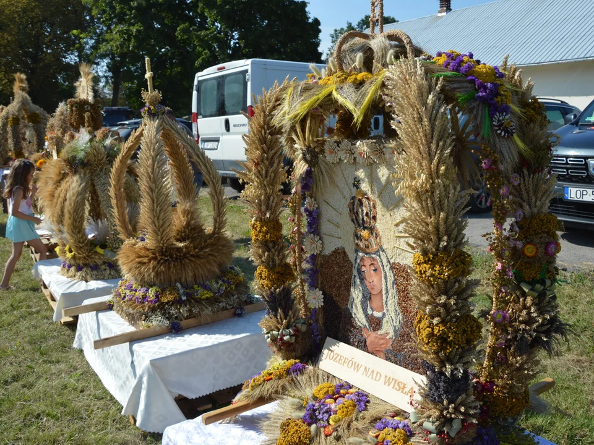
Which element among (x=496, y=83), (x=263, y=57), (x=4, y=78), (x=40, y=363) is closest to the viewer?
(x=496, y=83)

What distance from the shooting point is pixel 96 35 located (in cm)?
2592

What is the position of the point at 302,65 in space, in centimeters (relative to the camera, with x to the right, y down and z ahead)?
(12, -322, 1026)

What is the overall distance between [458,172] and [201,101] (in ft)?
34.5

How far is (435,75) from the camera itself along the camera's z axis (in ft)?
6.04

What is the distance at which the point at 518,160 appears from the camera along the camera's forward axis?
6.43ft

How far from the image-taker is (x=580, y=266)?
208 inches

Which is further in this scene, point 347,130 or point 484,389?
point 347,130

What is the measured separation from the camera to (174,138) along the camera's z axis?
3813 millimetres

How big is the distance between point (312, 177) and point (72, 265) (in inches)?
134

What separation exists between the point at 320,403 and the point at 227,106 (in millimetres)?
9271

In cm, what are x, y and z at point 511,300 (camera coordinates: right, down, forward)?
(85, 31, 201)

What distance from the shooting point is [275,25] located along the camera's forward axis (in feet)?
67.5

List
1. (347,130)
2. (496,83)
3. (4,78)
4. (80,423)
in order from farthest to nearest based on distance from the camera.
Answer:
1. (4,78)
2. (80,423)
3. (347,130)
4. (496,83)

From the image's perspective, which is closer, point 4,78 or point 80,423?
point 80,423

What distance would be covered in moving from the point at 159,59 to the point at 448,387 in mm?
22324

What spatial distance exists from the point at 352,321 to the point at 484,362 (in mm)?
635

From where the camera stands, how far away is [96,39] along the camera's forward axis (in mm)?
26478

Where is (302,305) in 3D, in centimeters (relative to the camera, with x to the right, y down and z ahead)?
(3, 44, 264)

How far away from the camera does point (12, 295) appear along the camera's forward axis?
6027 millimetres

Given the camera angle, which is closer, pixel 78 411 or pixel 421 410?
pixel 421 410

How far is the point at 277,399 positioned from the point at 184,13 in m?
22.6

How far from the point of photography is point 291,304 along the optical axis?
2.68m
